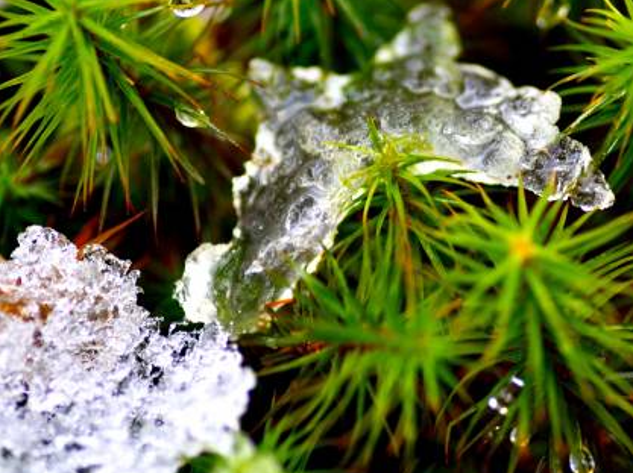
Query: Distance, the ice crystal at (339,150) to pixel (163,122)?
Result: Roughly 0.012 m.
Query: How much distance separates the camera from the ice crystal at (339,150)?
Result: Roughly 0.096 m.
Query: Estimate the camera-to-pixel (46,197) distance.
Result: Roughly 0.098 m.
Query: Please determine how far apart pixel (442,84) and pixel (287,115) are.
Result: Roughly 0.011 m.
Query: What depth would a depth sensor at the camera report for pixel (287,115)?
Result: Roughly 0.100 m.
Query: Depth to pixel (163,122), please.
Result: Roughly 0.098 m.
